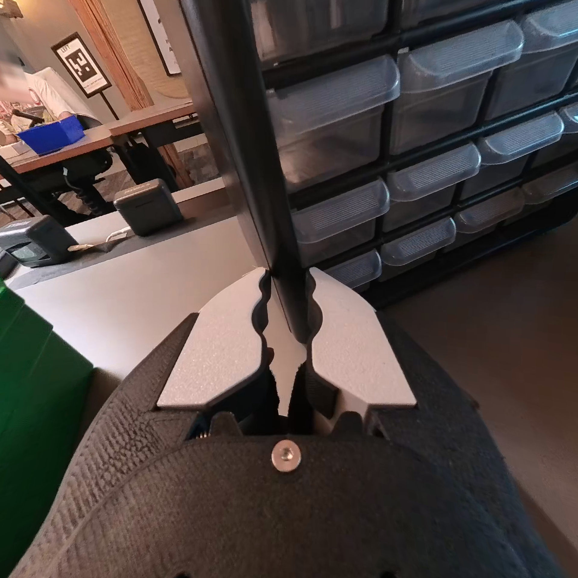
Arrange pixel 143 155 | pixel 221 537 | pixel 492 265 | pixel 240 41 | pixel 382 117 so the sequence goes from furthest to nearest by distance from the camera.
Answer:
pixel 143 155 → pixel 492 265 → pixel 382 117 → pixel 240 41 → pixel 221 537

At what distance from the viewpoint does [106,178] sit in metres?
3.24

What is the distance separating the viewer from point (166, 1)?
0.09 m

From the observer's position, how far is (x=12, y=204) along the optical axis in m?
2.28

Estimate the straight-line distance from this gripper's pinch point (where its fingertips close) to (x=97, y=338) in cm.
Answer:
21.9

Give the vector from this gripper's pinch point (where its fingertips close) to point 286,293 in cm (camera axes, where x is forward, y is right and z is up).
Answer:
(-0.5, -0.1, -1.2)

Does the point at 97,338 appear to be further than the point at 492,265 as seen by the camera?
Yes

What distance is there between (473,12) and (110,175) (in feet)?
14.34

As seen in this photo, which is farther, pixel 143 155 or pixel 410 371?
pixel 143 155

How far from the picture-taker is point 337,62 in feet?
0.28

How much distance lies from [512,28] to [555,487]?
0.657ft

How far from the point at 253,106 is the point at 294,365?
0.503 ft

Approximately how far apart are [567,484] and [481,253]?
147mm

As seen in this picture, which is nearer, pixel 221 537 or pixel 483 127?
pixel 221 537

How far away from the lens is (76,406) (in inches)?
7.19

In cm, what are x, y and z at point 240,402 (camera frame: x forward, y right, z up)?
(6.8, -1.4, -3.2)

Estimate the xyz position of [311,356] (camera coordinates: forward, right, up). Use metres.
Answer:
(0.075, 0.007, -0.021)

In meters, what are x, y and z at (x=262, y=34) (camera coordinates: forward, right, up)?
(0.076, -0.008, 0.080)

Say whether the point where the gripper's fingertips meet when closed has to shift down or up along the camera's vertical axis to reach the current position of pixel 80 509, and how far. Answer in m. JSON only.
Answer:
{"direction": "down", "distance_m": 0.051}

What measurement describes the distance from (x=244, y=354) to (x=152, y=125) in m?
1.71

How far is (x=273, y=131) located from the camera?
0.09 meters

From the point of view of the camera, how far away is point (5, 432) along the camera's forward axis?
131 millimetres

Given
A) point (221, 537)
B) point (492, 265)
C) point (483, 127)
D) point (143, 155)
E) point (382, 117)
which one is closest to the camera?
point (221, 537)

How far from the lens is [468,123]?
126 mm

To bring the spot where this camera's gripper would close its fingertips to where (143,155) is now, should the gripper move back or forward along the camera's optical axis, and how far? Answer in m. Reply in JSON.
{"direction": "forward", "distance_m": 1.454}

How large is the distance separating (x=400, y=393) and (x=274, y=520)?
4.2 centimetres

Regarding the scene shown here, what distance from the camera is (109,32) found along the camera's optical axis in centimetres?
168.0
